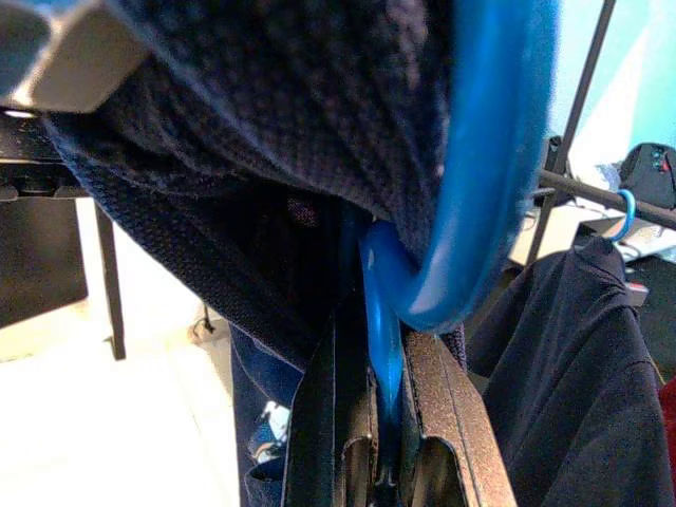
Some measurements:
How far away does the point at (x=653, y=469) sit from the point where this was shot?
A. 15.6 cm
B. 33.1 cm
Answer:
B.
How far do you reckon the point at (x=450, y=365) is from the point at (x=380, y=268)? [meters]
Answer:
0.022 m
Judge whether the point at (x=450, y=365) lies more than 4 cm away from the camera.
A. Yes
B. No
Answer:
A.
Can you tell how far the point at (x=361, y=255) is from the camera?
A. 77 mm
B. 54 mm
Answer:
A.
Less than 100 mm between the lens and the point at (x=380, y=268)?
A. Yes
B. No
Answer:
A.
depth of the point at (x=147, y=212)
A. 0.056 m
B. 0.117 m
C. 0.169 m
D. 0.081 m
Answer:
D.
